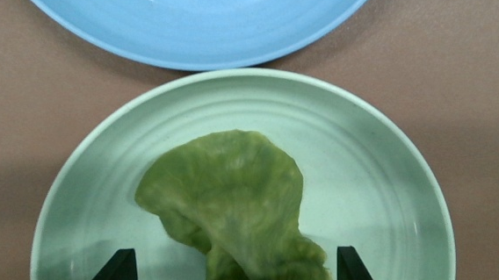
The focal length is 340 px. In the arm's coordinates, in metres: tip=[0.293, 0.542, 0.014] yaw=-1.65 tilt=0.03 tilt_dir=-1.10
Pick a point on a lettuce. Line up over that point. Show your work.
Lettuce: pixel (241, 219)
Where the gripper would land: (238, 252)
Offset right in the image ≈ 0.002 m
Offset up in the image ≈ 0.022 m
Image right, in the arm's axes = (cos(yaw), sin(yaw)) = (cos(-1.65), sin(-1.65)) = (-0.079, -0.997)
Image up, in the arm's axes = (-sin(yaw), cos(yaw)) = (0.997, -0.079)
Move = offset right × image right + offset up × image up = 0.002 × (-0.079, -0.997) + 0.022 × (0.997, -0.079) = (0.022, -0.004) m
Goal = tip + move = (0.293, 0.542) + (0.022, -0.004) = (0.315, 0.538) m
Distance to move = √(0.022² + (-0.004)²) = 0.022 m
Lined up already (within 0.02 m)? 0.022 ≥ 0.02, so no
